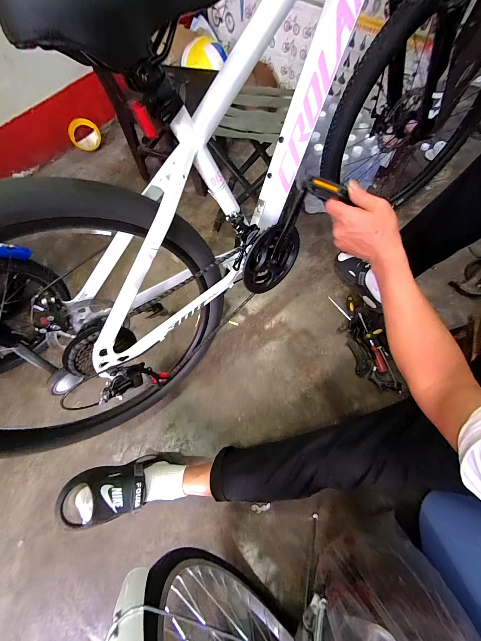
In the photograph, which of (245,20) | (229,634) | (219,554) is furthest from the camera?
(245,20)

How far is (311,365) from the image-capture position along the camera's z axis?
2.590 ft

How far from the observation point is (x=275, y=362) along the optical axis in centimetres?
81.0

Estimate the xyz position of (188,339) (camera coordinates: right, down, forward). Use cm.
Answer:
(-18.6, 6.8, 85.7)

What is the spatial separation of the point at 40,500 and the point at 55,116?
1.50 metres

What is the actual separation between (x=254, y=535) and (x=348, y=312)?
28.23 inches

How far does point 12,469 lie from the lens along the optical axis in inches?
29.07

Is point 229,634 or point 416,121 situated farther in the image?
point 416,121

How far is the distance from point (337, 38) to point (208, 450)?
3.138 ft

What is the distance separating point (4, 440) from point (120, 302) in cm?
36.9

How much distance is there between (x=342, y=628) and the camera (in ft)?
1.26

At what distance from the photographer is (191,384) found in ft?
2.60

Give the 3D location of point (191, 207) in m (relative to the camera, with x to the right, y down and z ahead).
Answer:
(-0.212, -0.493, 1.051)

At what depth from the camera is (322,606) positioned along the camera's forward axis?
1.451ft

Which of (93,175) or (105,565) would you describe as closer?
(105,565)

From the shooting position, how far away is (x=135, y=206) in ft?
1.22

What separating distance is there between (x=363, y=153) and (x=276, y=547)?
122.9 cm

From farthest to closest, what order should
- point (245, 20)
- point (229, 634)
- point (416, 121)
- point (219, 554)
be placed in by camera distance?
point (245, 20) → point (416, 121) → point (219, 554) → point (229, 634)

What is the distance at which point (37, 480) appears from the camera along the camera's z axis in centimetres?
72.1

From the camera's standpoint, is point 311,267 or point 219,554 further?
point 311,267

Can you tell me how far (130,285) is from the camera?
0.40 m

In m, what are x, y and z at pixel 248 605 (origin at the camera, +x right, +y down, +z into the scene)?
(0.018, 0.649, 0.550)

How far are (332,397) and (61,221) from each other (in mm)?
765
